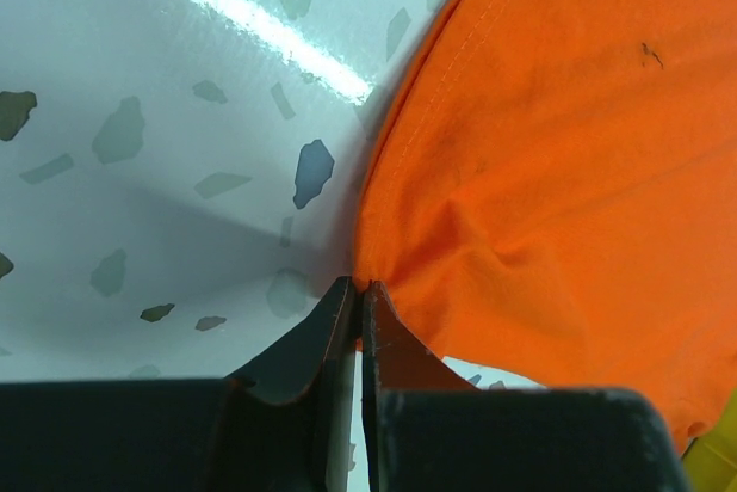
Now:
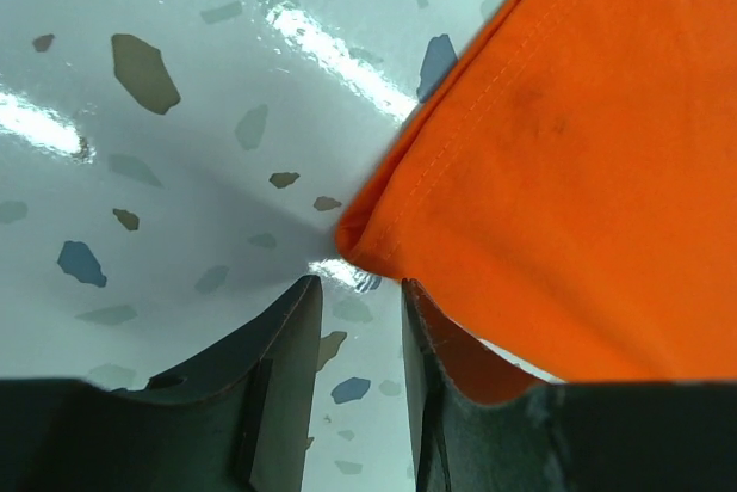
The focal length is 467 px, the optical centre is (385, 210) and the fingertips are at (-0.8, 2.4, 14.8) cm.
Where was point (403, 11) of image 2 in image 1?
[267, 125]
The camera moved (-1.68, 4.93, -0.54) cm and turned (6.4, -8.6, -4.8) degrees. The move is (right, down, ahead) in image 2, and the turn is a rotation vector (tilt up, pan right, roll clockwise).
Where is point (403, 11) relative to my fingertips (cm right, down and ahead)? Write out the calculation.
In image 1: (267, 125)
Lens distortion: small
Corrected for the turn = (267, 125) rotated by (-6.4, 8.6, 4.8) degrees = (346, 173)
Parallax in y = 173 - 11 = 162 px
Pixels from centre = 173 - 210 = -37 px
Depth = (focal length × move down - pixels from centre × move ahead) / parallax = (467 × 4.93 - (-37) × (-0.54)) / 162 = (2302.31 - 19.98) / 162 = 2282.33 / 162 = 14.1 cm
Right of the camera = (x - centre x) × depth / focal length = (403 - 385) × 14.1 / 467 = 0.5 cm
Down from the camera = (y - centre y) × depth / focal length = (11 - 210) × 14.1 / 467 = -6.0 cm
Offset = (right, down, depth) - fingertips = (0.5, -6.0, 14.1) - (-0.8, 2.4, 14.8) = (1.3, -8.4, -0.7) cm
Between the fingers? no
